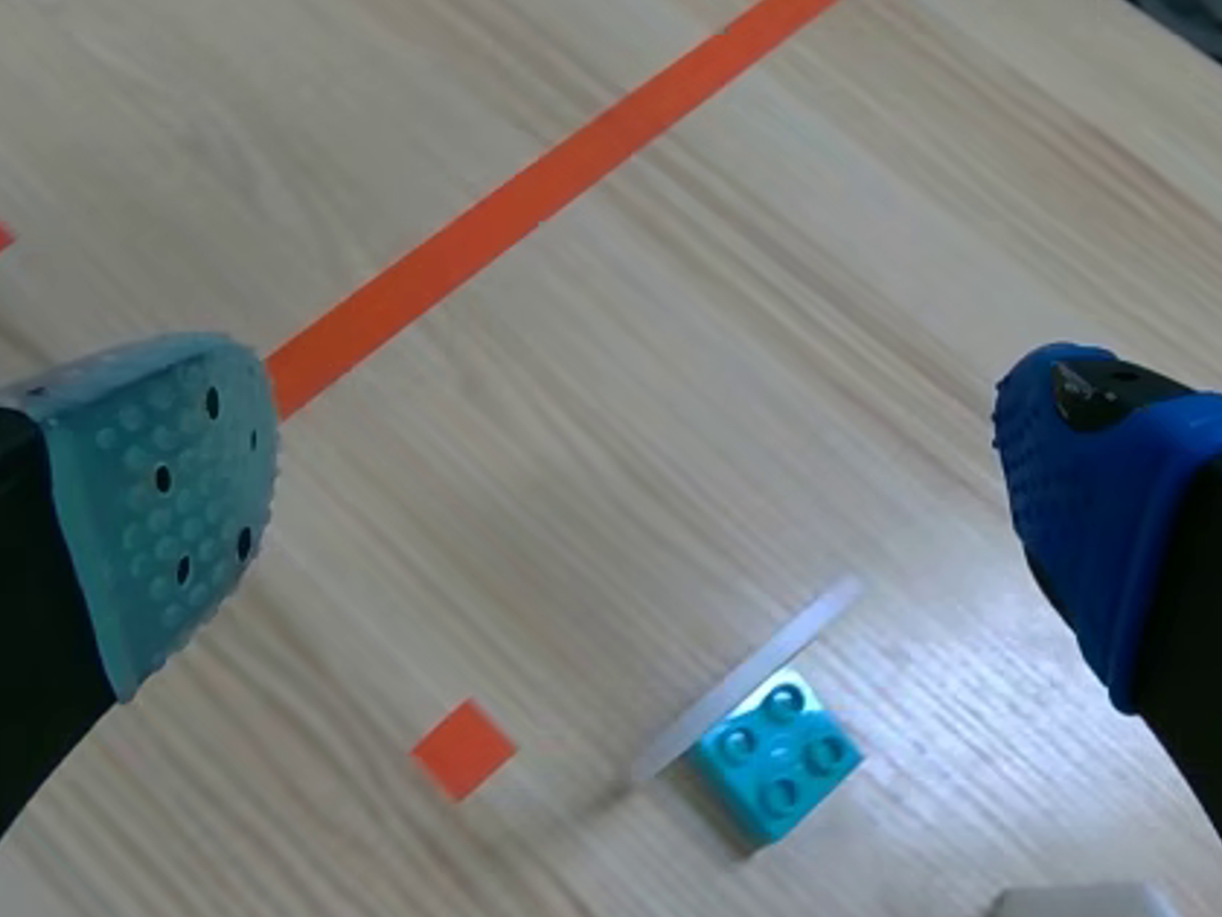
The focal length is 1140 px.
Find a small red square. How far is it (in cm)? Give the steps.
Position in the image: (464, 752)
Edge pixels: (435, 777), (492, 724)
Apparent size = √((492 − 435)² + (777 − 724)²) = 78 px
Physical size ≈ 1.9 cm
Depth = focal length × physical size / apparent size = 1140 × 1.9 / 78 = 27.8 cm
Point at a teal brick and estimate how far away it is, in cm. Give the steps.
Position in the image: (778, 752)
Edge pixels: (721, 804), (828, 713)
Apparent size = √((828 − 721)² + (804 − 713)²) = 140 px
Physical size ≈ 3.5 cm
Depth = focal length × physical size / apparent size = 1140 × 3.5 / 140 = 28.5 cm
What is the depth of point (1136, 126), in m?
0.448
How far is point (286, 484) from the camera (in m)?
0.322
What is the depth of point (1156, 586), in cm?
10.0
